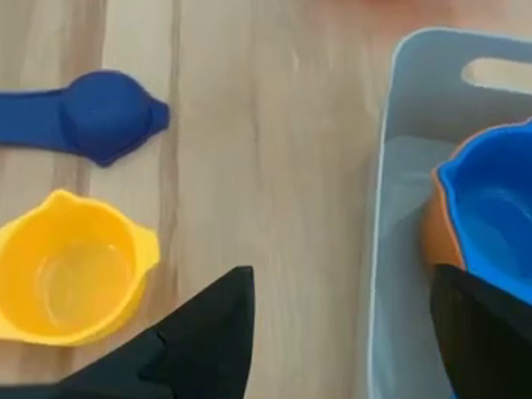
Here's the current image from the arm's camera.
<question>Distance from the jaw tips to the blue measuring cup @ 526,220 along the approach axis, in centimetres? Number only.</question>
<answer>13.3</answer>
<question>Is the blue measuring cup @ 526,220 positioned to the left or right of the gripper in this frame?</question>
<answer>right</answer>
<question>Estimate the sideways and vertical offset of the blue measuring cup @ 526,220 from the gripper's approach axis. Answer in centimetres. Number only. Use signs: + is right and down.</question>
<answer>10.6, 4.0</answer>
